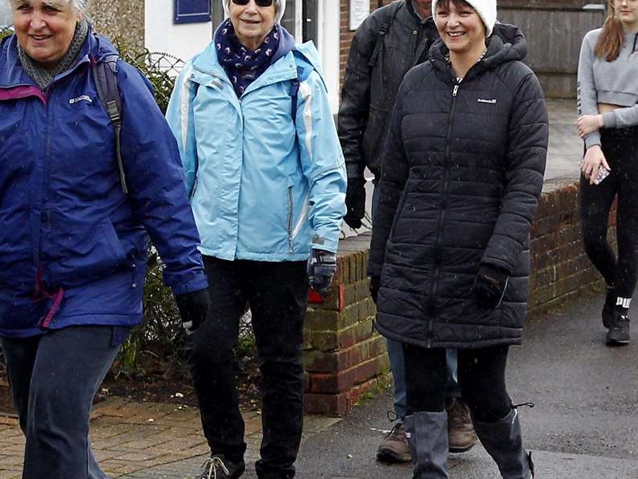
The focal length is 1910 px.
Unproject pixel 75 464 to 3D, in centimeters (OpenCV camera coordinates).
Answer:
(-69, 64, 552)

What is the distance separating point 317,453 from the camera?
298 inches

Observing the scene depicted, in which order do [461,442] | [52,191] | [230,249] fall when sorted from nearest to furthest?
[52,191], [230,249], [461,442]

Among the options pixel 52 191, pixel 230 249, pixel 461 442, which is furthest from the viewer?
pixel 461 442

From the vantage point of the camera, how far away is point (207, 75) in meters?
6.53

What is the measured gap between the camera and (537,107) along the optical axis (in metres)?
6.23

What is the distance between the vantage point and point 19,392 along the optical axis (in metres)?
5.69

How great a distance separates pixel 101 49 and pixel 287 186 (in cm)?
116

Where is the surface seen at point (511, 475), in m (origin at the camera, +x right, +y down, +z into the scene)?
(0.65, 0.79, 6.40)

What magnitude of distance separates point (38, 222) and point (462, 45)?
63.0 inches

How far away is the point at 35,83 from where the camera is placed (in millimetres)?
5410

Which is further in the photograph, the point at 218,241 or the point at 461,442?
the point at 461,442

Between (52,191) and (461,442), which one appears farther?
(461,442)

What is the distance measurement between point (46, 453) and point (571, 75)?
21.8 meters

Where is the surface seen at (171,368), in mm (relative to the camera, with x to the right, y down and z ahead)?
(-657, 578, 8643)

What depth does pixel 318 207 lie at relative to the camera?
641 centimetres

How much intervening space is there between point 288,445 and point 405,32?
1670 millimetres

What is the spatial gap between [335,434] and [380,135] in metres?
1.32

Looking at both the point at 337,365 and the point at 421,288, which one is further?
the point at 337,365

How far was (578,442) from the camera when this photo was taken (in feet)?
25.9

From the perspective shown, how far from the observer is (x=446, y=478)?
6.30 m

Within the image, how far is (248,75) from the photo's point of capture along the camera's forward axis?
6517mm

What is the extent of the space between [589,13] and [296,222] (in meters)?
21.1
